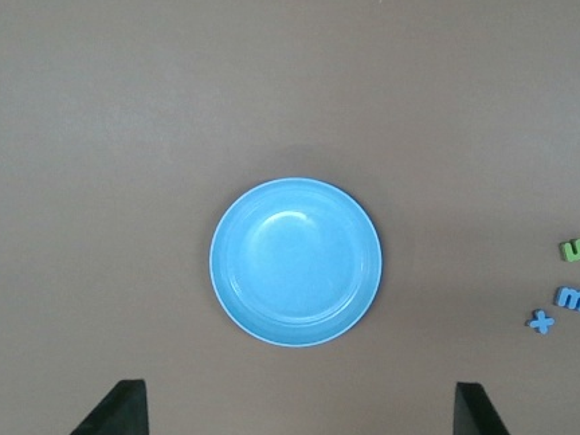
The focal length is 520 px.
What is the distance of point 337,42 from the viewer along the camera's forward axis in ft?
1.991

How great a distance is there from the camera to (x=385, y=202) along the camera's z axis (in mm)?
620

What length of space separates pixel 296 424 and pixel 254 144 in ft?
1.150

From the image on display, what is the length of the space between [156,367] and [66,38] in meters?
0.405

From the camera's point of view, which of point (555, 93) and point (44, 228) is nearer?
point (555, 93)

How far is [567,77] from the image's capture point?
0.595 m

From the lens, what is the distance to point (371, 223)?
23.43 inches

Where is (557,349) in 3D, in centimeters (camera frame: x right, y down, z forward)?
(33.5, 16.6, 62.4)

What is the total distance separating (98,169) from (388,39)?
1.233ft

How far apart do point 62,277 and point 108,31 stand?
29.7cm

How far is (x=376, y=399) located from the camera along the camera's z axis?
2.106 ft

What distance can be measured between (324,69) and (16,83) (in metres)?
0.360

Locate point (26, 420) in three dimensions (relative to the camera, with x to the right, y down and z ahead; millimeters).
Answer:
(-325, 252, 670)

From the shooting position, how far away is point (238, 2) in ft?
1.998

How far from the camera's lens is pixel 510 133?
23.79 inches

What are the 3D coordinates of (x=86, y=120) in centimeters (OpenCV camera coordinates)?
(-23.8, -11.5, 63.1)

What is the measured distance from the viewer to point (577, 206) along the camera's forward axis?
1.992 feet

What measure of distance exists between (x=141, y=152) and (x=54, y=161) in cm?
10.4

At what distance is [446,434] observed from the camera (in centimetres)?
64.1
